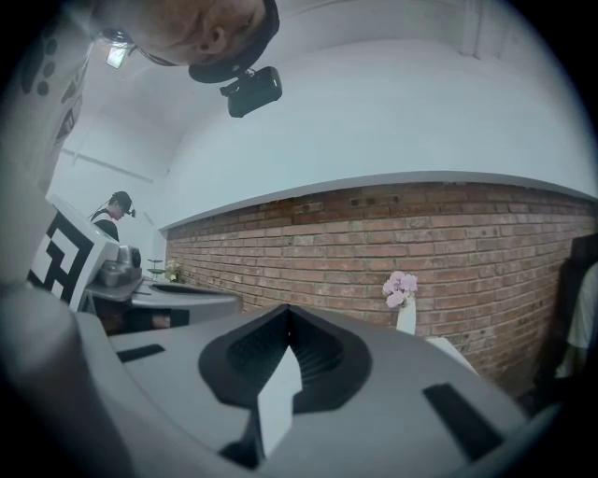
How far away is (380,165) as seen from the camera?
1.501 ft

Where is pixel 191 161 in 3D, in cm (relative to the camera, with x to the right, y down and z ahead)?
(-110.7, -81.1, 118.4)

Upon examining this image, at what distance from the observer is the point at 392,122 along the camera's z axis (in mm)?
443

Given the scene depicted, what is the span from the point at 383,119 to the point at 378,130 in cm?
8.1

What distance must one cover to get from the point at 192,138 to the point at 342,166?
6.424ft

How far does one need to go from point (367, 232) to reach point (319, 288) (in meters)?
0.333

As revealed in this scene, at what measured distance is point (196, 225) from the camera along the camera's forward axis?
1.191 meters

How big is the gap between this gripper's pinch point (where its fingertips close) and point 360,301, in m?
0.569

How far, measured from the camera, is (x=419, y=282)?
45.6cm

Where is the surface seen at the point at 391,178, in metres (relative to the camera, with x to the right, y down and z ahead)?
(0.380, -0.236, 0.479)

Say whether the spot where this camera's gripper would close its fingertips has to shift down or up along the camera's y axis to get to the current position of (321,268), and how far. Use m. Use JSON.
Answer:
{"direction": "down", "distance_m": 0.091}

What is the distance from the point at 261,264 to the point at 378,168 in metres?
0.742

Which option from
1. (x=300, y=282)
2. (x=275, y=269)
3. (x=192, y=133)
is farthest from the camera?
(x=192, y=133)

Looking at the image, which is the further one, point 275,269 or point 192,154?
point 192,154

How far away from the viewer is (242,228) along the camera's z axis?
0.902 meters

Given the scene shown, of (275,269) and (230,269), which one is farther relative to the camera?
(230,269)

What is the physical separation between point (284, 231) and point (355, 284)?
44.2 centimetres

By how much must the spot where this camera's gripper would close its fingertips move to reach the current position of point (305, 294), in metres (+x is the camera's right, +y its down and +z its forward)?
(0.051, 0.224, 0.552)

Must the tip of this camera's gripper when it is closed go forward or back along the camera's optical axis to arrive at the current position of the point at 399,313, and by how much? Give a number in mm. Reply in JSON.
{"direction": "forward", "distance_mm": 316}

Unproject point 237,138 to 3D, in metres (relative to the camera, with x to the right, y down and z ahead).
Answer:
(-0.415, -0.708, 0.848)

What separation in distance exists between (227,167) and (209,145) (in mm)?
535

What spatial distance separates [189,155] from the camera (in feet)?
4.115

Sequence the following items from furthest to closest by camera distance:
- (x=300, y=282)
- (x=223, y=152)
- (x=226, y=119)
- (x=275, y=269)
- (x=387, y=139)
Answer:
(x=226, y=119) > (x=223, y=152) > (x=275, y=269) > (x=300, y=282) > (x=387, y=139)

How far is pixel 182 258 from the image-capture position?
1.247 metres

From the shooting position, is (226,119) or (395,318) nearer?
(395,318)

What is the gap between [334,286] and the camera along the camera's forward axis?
1.986 ft

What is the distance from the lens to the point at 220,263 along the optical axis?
3.127ft
